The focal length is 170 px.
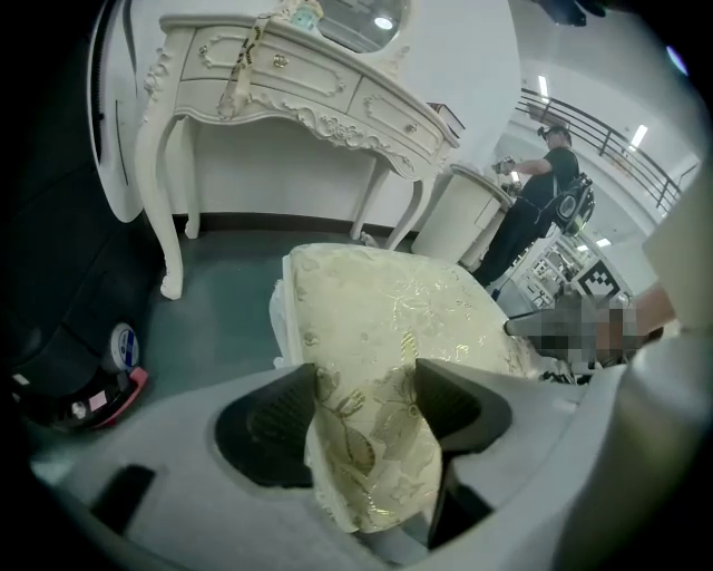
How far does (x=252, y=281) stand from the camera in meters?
0.607

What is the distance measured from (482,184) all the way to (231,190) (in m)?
1.391

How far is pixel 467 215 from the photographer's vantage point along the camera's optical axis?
0.965m

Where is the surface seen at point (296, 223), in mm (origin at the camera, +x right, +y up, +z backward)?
(-375, 360, -940)

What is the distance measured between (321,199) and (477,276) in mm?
1320

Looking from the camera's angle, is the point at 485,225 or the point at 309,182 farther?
the point at 485,225

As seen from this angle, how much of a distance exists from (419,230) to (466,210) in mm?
599

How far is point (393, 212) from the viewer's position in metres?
1.254

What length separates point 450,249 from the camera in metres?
1.132

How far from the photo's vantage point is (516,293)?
6.937 feet

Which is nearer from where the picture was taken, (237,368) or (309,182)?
(237,368)

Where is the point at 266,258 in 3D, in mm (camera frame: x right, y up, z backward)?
(-434, 120, -725)

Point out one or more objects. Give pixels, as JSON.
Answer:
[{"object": "table", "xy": [280, 79]}]

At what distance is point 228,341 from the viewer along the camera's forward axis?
0.425 metres

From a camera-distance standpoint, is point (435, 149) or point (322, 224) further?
point (322, 224)

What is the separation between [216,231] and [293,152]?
0.555 metres

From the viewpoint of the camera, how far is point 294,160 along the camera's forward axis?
677 millimetres

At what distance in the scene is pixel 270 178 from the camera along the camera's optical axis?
0.687 metres
